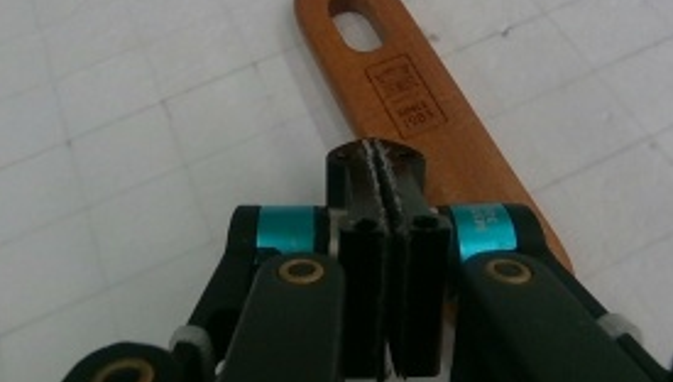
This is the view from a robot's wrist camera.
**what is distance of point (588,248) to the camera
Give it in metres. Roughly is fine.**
0.11 metres

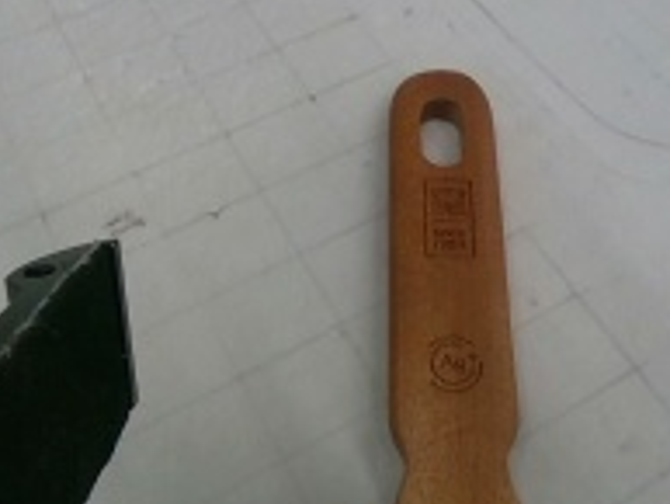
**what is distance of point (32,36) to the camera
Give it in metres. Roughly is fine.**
0.20 metres

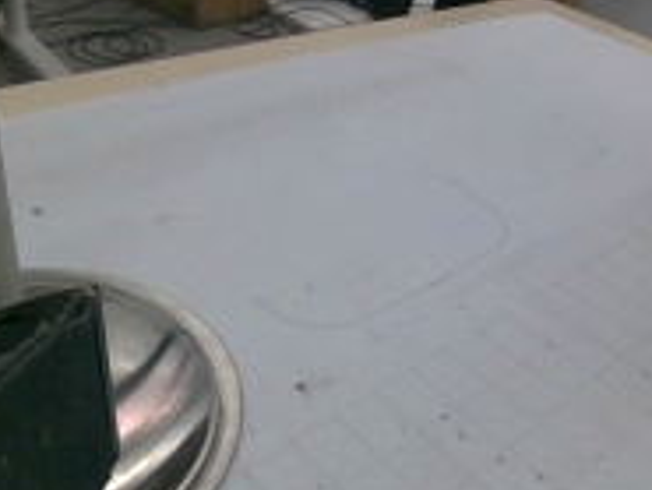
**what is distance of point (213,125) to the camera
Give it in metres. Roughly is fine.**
0.44 metres

